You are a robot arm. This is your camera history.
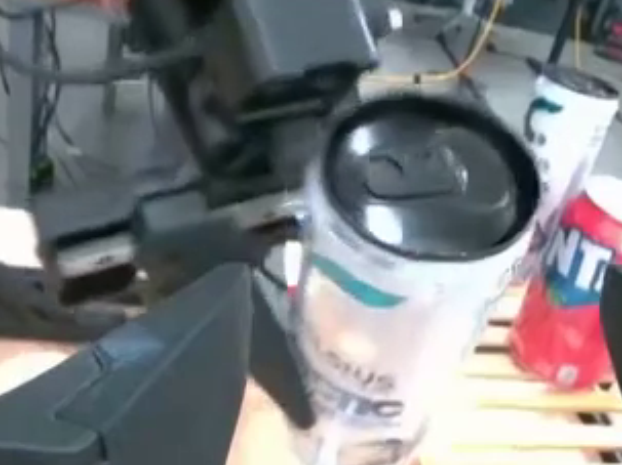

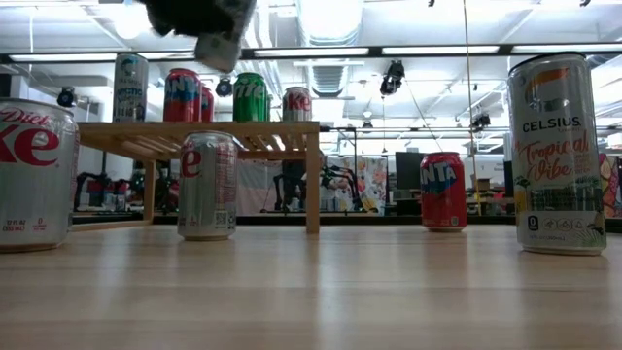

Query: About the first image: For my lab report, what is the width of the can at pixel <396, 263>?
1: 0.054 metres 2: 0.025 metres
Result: 1
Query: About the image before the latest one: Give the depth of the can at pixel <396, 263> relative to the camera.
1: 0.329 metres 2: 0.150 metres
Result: 2
